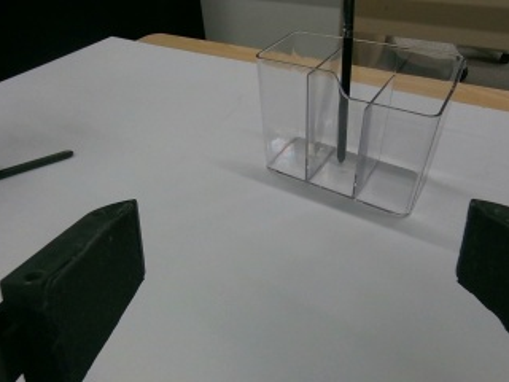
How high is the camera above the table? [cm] About 19.2 cm.
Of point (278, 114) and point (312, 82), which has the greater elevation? Point (312, 82).
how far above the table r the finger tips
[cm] About 11.0 cm.
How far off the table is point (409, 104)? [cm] About 6.1 cm.
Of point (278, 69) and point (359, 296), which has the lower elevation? Point (359, 296).
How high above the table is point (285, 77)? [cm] About 9.0 cm.
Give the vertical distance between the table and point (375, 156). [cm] About 4.7 cm.
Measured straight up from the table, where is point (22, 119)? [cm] About 0.0 cm.
